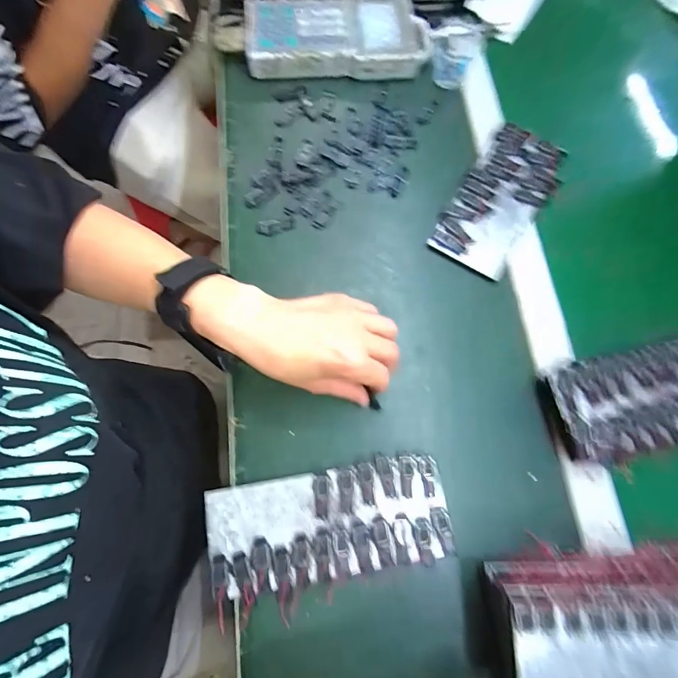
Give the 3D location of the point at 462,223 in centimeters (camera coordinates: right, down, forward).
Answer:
(13.3, -12.5, 39.8)

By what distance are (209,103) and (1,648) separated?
79.6 cm

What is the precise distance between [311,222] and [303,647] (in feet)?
1.29

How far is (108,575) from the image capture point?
26.5 centimetres

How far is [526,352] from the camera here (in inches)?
14.09

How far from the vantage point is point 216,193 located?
0.64 meters

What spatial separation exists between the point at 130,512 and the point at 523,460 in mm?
350

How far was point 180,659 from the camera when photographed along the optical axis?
38.3 centimetres

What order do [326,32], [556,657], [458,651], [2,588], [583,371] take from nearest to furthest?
[2,588] < [556,657] < [458,651] < [583,371] < [326,32]

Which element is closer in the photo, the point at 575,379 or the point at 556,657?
the point at 556,657

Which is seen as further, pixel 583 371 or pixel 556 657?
pixel 583 371

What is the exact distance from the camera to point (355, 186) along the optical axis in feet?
1.36

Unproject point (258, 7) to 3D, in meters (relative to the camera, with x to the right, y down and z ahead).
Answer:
(-0.096, -0.397, 0.440)

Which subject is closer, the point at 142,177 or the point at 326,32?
the point at 326,32

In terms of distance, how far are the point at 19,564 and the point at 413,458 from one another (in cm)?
27.1

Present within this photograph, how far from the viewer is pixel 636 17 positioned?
63.5 centimetres

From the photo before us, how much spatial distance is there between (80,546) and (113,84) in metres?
0.65

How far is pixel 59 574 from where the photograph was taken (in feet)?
0.70

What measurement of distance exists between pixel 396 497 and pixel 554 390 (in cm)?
17.2

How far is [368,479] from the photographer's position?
321 millimetres

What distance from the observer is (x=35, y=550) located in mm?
202

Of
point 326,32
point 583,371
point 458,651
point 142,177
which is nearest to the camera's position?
point 458,651

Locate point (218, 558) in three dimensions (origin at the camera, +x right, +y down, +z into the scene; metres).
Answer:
(-0.098, 0.178, 0.297)
